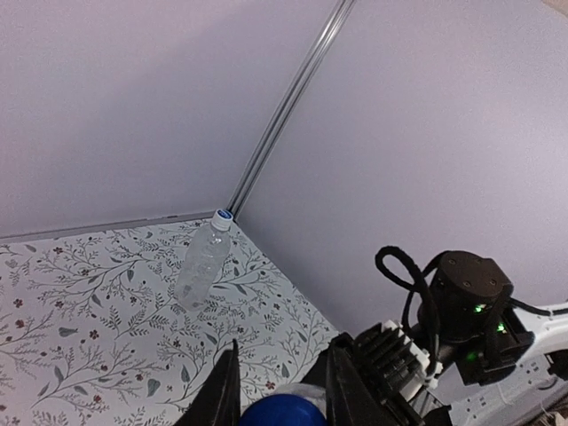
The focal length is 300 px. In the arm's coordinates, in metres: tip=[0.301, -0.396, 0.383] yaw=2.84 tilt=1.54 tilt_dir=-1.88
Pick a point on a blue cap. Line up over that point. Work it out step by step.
Blue cap: pixel (282, 413)
Going straight down, the gripper lands: below the picture
Offset right in the picture ≈ 0.002 m
Offset up in the picture ≈ -0.018 m (measured parallel to the ground, though from here the point appears above the landing spot)
Picture right, in the arm's axes = (cos(yaw), sin(yaw)) = (cos(2.84), sin(2.84)) = (-0.955, 0.297)
Picture up, in the arm's axes = (-sin(yaw), cos(yaw)) = (-0.297, -0.955)
Move = offset right × picture right + offset up × picture up = 0.002 × (-0.955, 0.297) + (-0.018) × (-0.297, -0.955) = (0.003, 0.018) m
Target = tip + move = (0.301, -0.396) + (0.003, 0.018) = (0.304, -0.378) m
Length of the move = √(0.003² + 0.018²) = 0.018 m
Lined up before moving (within 0.02 m)? 0.018 < 0.02, so yes
